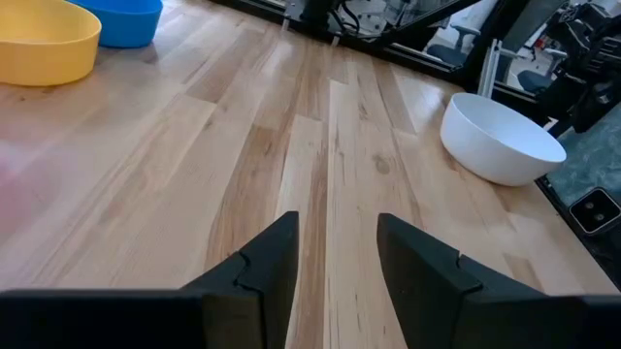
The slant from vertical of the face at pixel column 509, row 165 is 13 deg.
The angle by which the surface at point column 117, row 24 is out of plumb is 13 deg.
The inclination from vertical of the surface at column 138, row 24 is 15 deg.
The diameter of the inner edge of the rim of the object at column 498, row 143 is 5.8 inches.
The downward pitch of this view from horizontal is 38 deg.
